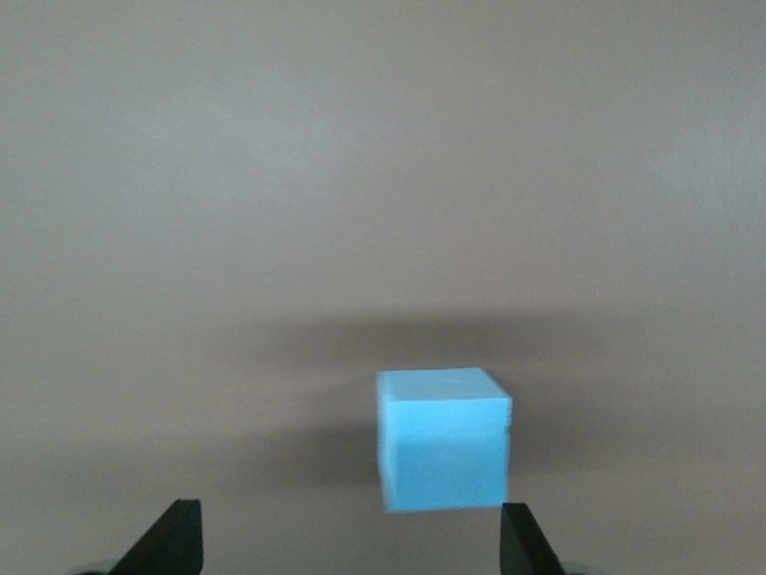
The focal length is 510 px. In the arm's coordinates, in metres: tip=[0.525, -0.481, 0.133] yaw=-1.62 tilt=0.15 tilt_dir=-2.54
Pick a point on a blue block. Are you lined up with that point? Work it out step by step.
Blue block: pixel (443, 418)
Going straight down, the gripper lands at: (345, 371)
Error right in the image ≈ 0.041 m
Error up in the image ≈ 0.005 m (measured parallel to the ground, though from here the point appears below the landing spot)
Image right, in the arm's axes = (cos(yaw), sin(yaw)) = (cos(-1.62), sin(-1.62)) = (-0.049, -0.999)
Image up, in the arm's axes = (-sin(yaw), cos(yaw)) = (0.999, -0.049)
Move = error right × image right + error up × image up = 0.041 × (-0.049, -0.999) + 0.005 × (0.999, -0.049) = (0.003, -0.041) m
New position = tip + move = (0.525, -0.481) + (0.003, -0.041) = (0.528, -0.522) m
Length of the move = √(0.003² + (-0.041)²) = 0.041 m
Lined up (within 0.02 m)? 0.041 ≥ 0.02, so no
